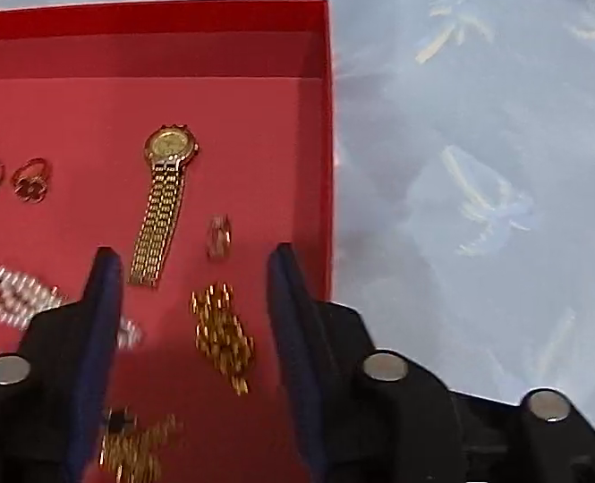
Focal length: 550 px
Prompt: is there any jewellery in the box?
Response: yes, there are several pieces of jewellery in it.

Prompt: 5in — is the spot at pixel (535,324) closer than that to the camera?
Response: no

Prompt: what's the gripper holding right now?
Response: it isn't holding anything, its jaws are open.

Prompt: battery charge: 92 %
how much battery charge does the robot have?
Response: 92 %

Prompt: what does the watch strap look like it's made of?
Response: gold-coloured metal links

Prompt: Checking: how far is the spot at pixel (179,97) from the spot seen at (165,203)? Roughly is fine.
Response: approx. 2in

Prompt: Is the spot at pixel (551,266) less than 4in from the camera?
Response: no

